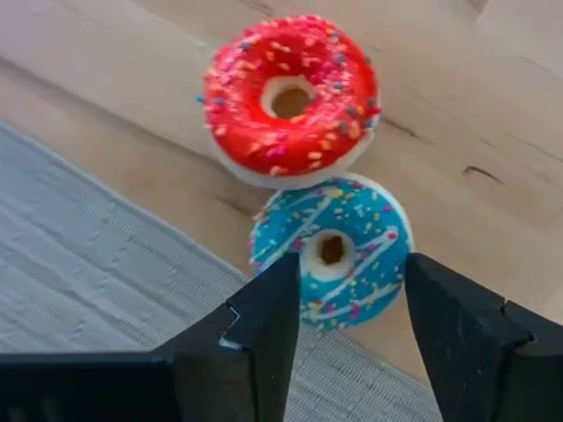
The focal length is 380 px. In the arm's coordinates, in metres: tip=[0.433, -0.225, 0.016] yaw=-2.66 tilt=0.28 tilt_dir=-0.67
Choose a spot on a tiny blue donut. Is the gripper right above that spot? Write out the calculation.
Tiny blue donut: at (332, 253)
Spot straight below the gripper: (362, 276)
Gap right in the image ≈ -0.009 m
Gap up in the image ≈ 0.005 m
Image right, in the arm's axes = (cos(yaw), sin(yaw)) = (cos(-2.66), sin(-2.66)) = (-0.886, -0.463)
Image up, in the arm's axes = (-sin(yaw), cos(yaw)) = (0.463, -0.886)
Move = gap right × image right + gap up × image up = -0.009 × (-0.886, -0.463) + 0.005 × (0.463, -0.886) = (0.010, 0.000) m
Target = tip + move = (0.433, -0.225) + (0.010, 0.000) = (0.443, -0.225) m
Length of the move = √(0.010² + 0.000²) = 0.010 m
Lined up (within 0.02 m)? 0.010 < 0.02, so yes
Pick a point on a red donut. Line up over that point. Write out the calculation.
Red donut: at (291, 100)
Spot straight below the gripper: (362, 276)
Gap right in the image ≈ -0.020 m
Gap up in the image ≈ 0.049 m
Image right, in the arm's axes = (cos(yaw), sin(yaw)) = (cos(-2.66), sin(-2.66)) = (-0.886, -0.463)
Image up, in the arm's axes = (-sin(yaw), cos(yaw)) = (0.463, -0.886)
Move = gap right × image right + gap up × image up = -0.020 × (-0.886, -0.463) + 0.049 × (0.463, -0.886) = (0.040, -0.034) m
Target = tip + move = (0.433, -0.225) + (0.040, -0.034) = (0.473, -0.259) m
Length of the move = √(0.040² + (-0.034)²) = 0.052 m
Lined up to begin with (within 0.02 m)? 0.052 ≥ 0.02, so no
